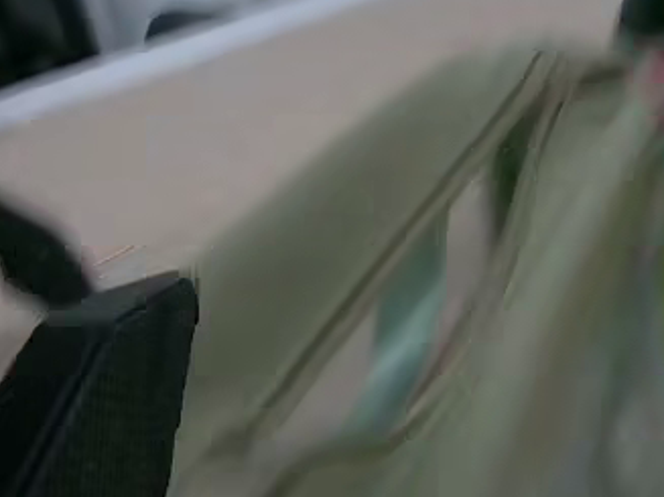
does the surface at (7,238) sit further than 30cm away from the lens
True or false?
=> false
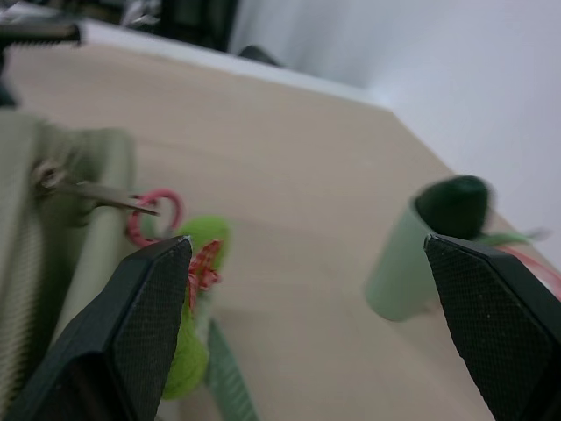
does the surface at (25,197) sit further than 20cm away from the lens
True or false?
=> false
